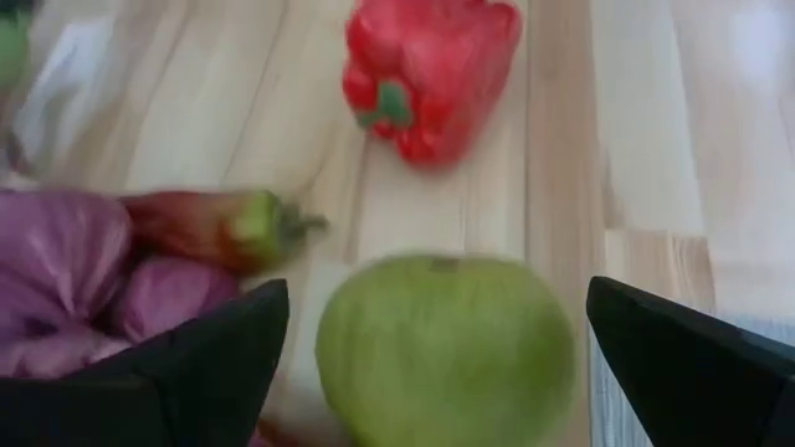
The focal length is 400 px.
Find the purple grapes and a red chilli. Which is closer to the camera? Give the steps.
Purple grapes: pixel (75, 279), depth ~ 13.3 cm
Red chilli: pixel (218, 227), depth ~ 17.2 cm
Comparison: 13.3 < 17.2
Closer: purple grapes
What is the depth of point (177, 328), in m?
0.077
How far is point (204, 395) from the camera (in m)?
0.070
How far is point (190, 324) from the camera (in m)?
0.078
